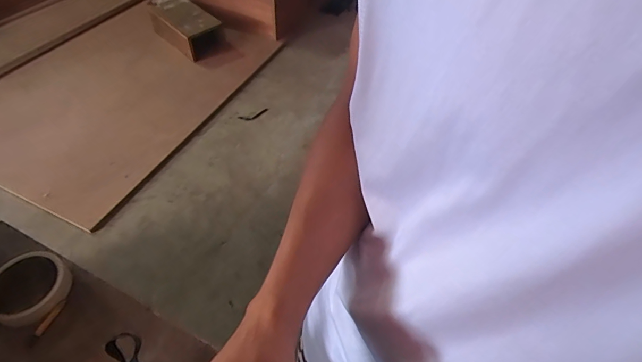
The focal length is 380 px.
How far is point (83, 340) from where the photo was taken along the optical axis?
46.1 cm

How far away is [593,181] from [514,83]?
0.180ft

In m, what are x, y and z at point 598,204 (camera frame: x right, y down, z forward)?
(0.121, 0.010, 0.168)

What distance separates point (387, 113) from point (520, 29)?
0.364ft

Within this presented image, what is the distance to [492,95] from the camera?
19.1 centimetres

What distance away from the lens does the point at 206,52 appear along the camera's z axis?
2318mm

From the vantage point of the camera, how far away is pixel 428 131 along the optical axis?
239 millimetres

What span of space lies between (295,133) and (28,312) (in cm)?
155.0

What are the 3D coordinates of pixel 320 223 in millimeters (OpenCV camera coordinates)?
(-1, 35, 317)

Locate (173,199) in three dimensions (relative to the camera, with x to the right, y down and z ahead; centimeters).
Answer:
(-65.3, 8.2, 167.3)

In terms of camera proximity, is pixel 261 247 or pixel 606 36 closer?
pixel 606 36

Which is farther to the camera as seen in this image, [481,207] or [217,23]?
[217,23]

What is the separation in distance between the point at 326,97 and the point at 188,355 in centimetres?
184.3

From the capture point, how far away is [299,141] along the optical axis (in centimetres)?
192.1

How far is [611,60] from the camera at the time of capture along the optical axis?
0.490 feet

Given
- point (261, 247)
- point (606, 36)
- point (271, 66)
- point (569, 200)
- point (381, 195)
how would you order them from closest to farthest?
point (606, 36), point (569, 200), point (381, 195), point (261, 247), point (271, 66)

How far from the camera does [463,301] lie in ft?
0.802

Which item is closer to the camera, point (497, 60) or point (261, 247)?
point (497, 60)

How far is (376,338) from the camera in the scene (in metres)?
0.311

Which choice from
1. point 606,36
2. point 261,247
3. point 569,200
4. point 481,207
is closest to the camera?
point 606,36

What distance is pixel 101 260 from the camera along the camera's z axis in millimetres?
1456

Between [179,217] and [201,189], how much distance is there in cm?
16.8

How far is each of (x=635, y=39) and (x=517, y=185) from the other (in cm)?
8.1
